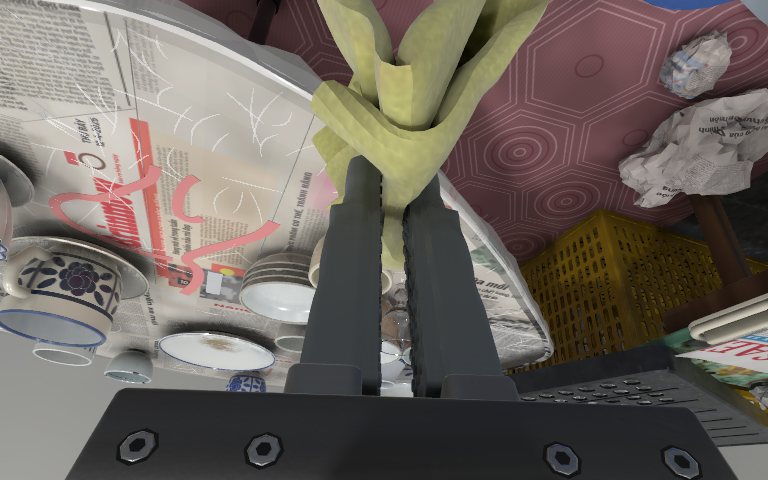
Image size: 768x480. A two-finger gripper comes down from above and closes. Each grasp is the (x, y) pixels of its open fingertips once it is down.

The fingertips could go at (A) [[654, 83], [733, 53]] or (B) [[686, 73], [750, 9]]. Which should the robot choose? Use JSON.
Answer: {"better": "A", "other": "finger_hits_object"}

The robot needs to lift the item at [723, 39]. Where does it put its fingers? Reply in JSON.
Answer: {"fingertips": [[655, 79], [735, 40]]}

